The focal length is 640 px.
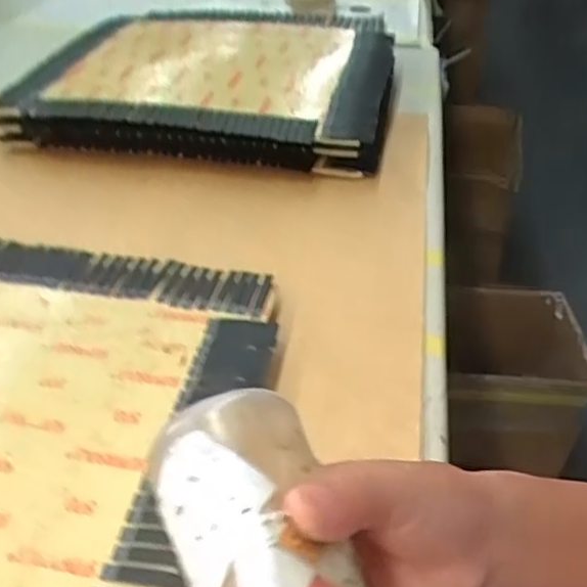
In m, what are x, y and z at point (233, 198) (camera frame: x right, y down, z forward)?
(-0.064, -0.101, 0.688)

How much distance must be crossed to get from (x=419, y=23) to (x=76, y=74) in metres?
0.63

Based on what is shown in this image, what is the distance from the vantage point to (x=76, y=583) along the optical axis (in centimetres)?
35.6

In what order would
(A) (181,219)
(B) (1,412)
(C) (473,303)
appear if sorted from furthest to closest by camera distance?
(C) (473,303)
(A) (181,219)
(B) (1,412)

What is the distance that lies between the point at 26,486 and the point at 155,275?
22.8 centimetres

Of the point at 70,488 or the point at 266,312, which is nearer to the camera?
the point at 70,488

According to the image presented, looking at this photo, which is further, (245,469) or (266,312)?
(266,312)

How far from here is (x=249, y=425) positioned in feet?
0.80

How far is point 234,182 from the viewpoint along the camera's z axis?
0.69m

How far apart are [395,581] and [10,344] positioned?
360 millimetres

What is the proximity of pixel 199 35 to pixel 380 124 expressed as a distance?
34.2 cm

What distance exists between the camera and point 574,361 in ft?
4.57

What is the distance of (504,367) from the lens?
1.44 metres

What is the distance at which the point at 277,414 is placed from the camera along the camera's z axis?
0.834 ft

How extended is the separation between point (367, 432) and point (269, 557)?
240 millimetres

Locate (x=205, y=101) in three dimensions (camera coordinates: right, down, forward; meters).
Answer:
(-0.108, -0.234, 0.784)

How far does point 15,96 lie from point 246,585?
74.1 cm

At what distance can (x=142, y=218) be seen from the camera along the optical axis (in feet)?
2.34

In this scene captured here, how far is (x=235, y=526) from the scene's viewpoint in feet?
0.73

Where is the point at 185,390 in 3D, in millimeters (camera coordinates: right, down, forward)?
(-78, 70, 465)

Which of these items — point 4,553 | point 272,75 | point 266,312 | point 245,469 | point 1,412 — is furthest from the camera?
point 272,75

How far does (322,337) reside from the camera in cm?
52.1

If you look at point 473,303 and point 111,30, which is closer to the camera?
point 111,30
